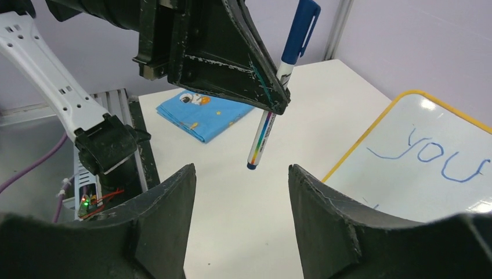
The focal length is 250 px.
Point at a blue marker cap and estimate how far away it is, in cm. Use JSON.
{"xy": [301, 40], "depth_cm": 16.2}
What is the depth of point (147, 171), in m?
0.527
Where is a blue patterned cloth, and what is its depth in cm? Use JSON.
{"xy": [203, 114], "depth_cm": 63.8}
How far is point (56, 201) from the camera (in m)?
0.464
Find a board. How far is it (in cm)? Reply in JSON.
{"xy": [414, 170], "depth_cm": 34.7}
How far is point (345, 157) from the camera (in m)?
0.414
